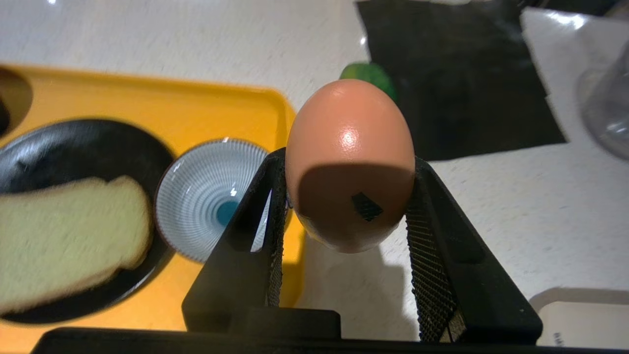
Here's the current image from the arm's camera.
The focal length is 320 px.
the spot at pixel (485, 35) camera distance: 47.9 cm
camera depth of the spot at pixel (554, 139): 42.0 cm
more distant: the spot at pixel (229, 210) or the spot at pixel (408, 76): The spot at pixel (408, 76)
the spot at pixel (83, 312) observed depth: 27.0 cm
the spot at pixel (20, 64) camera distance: 35.0 cm
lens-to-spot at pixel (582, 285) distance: 34.6 cm
